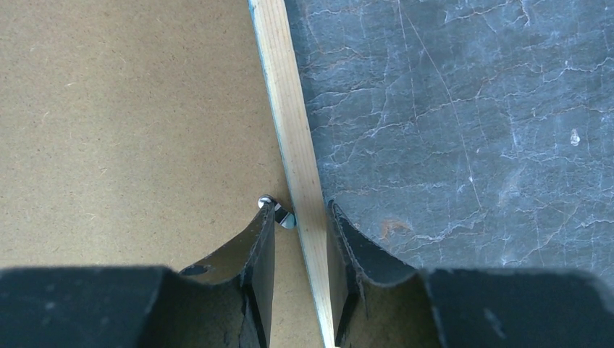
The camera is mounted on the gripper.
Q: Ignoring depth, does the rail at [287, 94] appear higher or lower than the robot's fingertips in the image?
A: higher
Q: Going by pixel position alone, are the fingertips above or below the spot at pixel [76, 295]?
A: above
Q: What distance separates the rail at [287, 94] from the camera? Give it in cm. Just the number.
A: 15
